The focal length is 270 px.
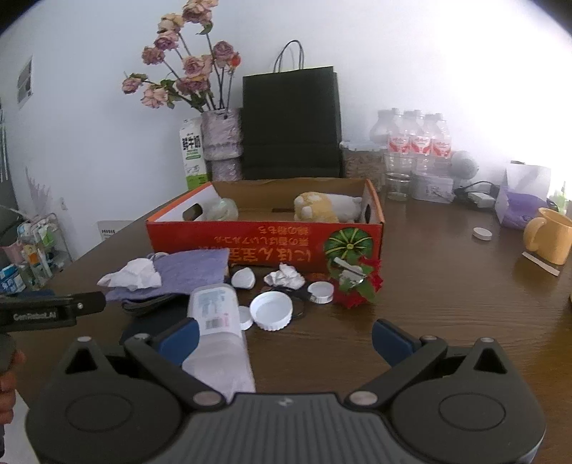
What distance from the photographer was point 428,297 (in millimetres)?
276

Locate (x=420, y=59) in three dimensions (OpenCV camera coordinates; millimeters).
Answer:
(364, -539, 505)

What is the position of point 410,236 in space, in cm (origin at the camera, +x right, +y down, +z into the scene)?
(21.0, -3.6, 41.6)

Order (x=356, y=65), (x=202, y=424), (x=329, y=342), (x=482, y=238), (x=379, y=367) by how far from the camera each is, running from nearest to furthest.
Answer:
(x=202, y=424)
(x=379, y=367)
(x=329, y=342)
(x=482, y=238)
(x=356, y=65)

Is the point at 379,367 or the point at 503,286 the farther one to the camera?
the point at 503,286

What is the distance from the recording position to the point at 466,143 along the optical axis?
0.579 metres

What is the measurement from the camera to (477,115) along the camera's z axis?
526 millimetres

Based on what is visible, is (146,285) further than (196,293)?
Yes

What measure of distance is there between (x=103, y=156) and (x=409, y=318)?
1314mm

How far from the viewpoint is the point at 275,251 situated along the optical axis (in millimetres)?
328

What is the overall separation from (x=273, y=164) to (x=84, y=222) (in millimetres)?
1244

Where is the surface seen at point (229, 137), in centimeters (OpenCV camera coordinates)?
(-15.8, -32.8, 66.8)

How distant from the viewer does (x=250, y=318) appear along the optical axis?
0.256 metres

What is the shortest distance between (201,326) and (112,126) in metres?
1.157

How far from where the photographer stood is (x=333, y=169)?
2.072 feet

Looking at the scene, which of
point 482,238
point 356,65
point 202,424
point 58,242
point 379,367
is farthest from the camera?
point 58,242

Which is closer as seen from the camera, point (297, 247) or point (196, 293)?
point (196, 293)

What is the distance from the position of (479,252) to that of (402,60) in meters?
0.556

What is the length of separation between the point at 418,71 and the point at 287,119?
0.399 meters

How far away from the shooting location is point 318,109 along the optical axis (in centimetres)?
56.7

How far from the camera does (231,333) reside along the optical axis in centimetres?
17.2

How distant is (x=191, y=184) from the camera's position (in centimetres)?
78.1

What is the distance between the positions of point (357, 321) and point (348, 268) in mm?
56
